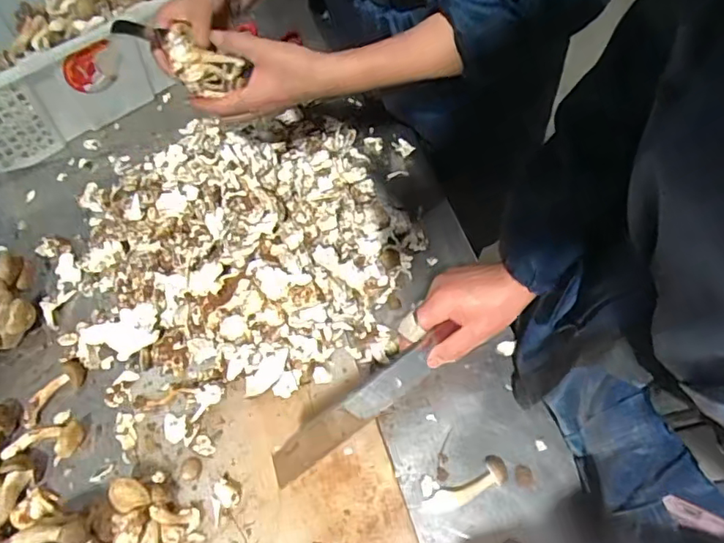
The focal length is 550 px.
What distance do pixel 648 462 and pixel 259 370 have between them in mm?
393

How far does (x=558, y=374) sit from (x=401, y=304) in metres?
0.24

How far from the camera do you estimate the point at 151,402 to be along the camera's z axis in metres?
0.62

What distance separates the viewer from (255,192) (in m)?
0.72

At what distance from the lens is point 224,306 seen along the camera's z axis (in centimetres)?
65.2

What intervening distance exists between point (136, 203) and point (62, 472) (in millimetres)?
337

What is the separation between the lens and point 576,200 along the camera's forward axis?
1.533 ft

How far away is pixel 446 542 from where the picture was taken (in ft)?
1.78

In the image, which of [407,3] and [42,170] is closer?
[407,3]

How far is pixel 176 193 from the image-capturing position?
74.8 cm

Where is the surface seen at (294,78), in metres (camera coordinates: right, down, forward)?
(-0.067, -0.191, 0.548)

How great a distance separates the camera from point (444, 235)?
2.357 feet

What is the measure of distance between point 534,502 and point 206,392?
36.2cm

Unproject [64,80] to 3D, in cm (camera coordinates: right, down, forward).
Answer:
(-46.0, -29.6, 85.5)

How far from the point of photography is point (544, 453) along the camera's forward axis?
1.892 feet

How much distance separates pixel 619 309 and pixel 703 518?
6.46 inches

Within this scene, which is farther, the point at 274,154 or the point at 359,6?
the point at 274,154

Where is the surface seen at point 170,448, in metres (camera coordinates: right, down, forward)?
(-0.207, 0.193, 0.598)

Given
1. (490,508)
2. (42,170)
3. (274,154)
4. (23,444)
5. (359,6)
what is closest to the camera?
(490,508)

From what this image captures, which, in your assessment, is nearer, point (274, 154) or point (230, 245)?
point (230, 245)

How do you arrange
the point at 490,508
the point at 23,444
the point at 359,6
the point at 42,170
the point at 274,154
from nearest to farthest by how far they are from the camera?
the point at 490,508 → the point at 23,444 → the point at 359,6 → the point at 274,154 → the point at 42,170

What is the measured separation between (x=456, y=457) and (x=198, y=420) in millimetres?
283

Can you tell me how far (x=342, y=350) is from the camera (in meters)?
0.64
